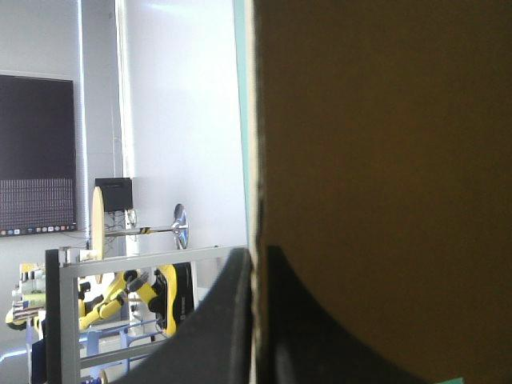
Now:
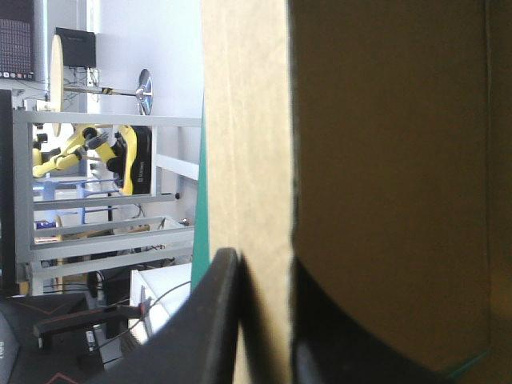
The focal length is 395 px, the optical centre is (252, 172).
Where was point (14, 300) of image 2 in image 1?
out of view
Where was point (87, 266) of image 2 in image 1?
out of view
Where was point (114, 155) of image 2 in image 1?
[154, 294]
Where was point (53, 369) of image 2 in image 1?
out of view
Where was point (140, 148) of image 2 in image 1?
[180, 283]
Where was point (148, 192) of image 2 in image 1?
hidden
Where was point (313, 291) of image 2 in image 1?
on the gripper
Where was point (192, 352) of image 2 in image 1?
on the gripper
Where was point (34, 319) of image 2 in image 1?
out of view
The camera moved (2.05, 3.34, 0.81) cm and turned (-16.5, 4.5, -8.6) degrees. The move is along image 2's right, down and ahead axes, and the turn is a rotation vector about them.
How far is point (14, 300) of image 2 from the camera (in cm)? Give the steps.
In image 1: out of view, so can't triangulate
Depth by eye ≈ 141.4 cm
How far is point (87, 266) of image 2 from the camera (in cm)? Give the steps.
In image 1: out of view, so can't triangulate
Depth by eye ≈ 151.8 cm
